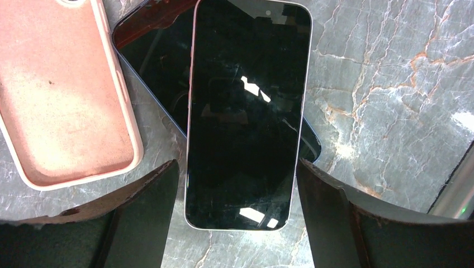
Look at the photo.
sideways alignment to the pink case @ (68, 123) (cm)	11.0 to the left
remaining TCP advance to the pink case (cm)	2.4
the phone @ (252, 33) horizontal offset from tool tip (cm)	0.9 to the right
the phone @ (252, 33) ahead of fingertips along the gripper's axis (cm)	5.6
